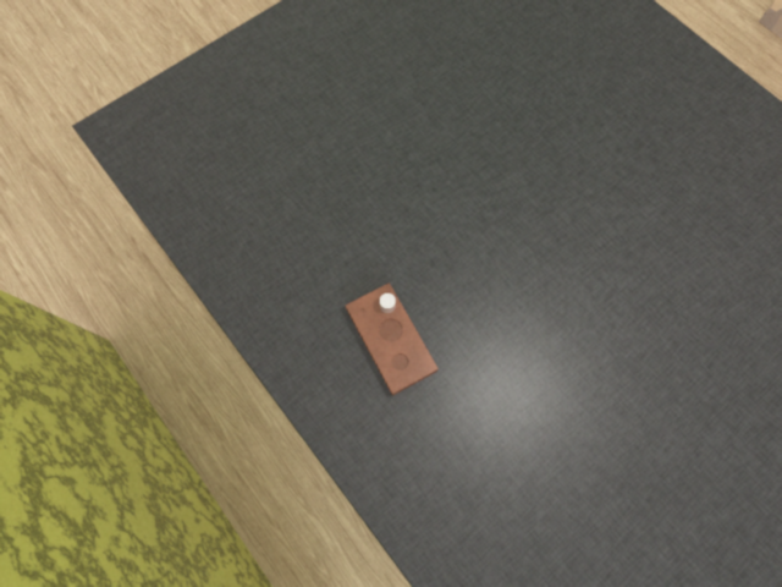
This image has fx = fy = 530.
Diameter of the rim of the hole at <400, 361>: 2.4 centimeters
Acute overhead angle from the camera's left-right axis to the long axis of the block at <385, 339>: 62°
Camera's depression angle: 71°
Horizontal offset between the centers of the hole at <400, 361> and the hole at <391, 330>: 4.7 centimeters
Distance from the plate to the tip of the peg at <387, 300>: 2.5 centimeters
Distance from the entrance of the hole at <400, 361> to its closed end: 0.4 centimeters
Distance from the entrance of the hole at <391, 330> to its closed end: 0.3 centimeters
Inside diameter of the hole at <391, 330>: 3.4 centimeters
